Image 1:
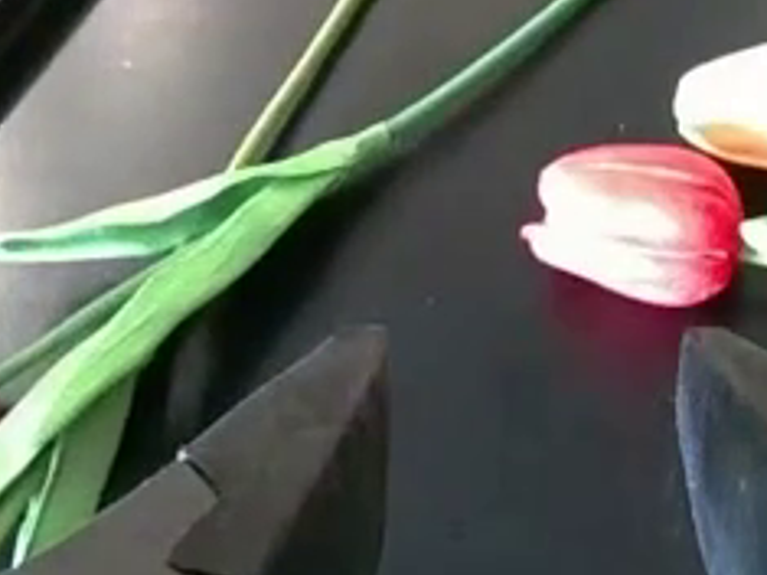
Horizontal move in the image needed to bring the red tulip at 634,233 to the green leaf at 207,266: left.
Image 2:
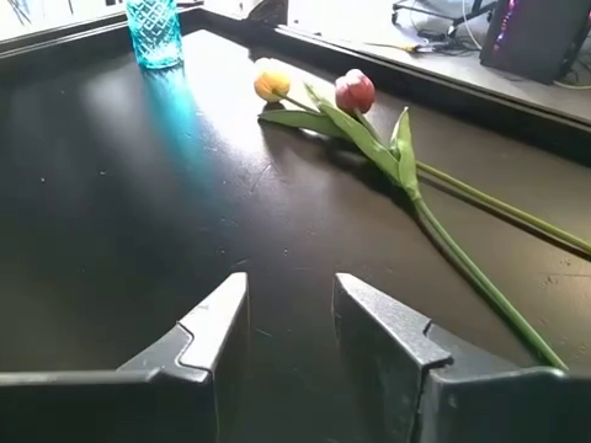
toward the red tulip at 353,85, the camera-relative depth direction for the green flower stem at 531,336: farther
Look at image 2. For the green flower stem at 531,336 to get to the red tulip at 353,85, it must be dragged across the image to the left.
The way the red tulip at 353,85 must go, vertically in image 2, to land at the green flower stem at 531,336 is down.
